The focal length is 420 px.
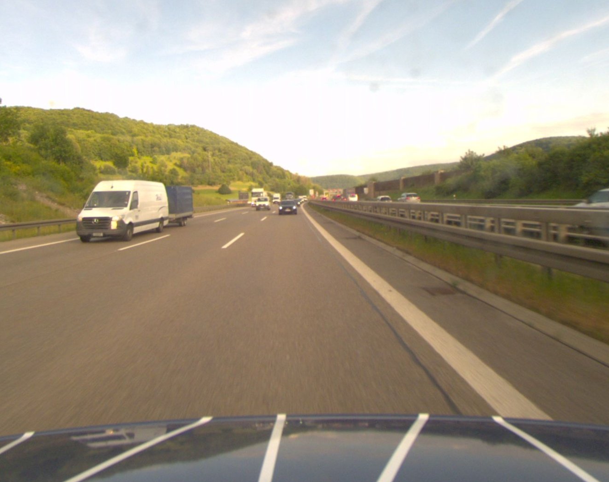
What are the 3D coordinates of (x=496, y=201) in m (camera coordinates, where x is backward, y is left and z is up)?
(-48.09, -21.29, 4.54)

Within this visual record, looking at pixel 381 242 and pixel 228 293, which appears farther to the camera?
pixel 381 242

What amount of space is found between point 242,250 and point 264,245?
1.29 metres

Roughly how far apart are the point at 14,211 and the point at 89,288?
23607mm

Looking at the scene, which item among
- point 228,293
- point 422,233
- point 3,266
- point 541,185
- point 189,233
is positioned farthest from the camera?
point 541,185

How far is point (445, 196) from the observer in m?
67.9

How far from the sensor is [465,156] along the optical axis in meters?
74.5

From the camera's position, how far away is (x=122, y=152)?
203ft

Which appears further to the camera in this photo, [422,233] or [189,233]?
[189,233]

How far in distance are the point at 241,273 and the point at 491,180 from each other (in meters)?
48.6

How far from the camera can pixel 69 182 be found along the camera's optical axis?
4106cm

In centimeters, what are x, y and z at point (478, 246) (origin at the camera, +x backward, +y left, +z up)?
(-727, -290, -6)

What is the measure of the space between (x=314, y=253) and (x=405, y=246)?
2.75 metres

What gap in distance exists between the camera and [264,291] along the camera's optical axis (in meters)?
7.60

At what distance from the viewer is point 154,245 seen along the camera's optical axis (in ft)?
51.6

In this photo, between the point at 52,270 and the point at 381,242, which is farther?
the point at 381,242

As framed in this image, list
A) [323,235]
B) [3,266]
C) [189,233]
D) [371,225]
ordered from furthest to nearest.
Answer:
[189,233], [323,235], [371,225], [3,266]

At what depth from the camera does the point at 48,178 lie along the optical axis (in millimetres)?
39862

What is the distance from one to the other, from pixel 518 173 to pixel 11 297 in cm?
5039

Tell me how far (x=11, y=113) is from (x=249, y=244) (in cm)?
6585

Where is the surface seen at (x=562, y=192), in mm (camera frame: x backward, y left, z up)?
(-39896, -23581, 4654)

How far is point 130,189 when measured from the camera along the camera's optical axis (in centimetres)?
1741

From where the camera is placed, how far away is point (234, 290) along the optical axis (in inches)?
307
